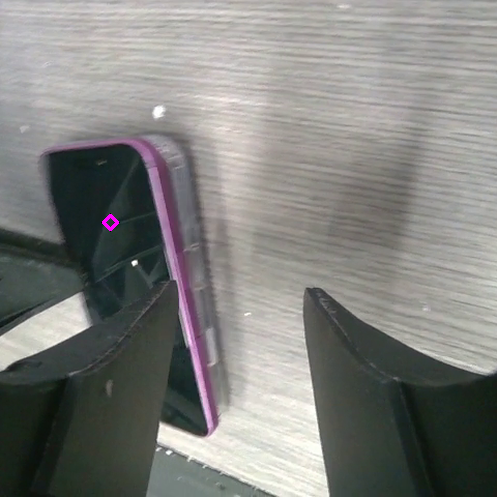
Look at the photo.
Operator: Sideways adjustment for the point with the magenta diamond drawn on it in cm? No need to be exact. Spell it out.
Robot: left: six centimetres
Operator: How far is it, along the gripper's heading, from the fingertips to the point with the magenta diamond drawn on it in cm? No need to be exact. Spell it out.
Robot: four centimetres
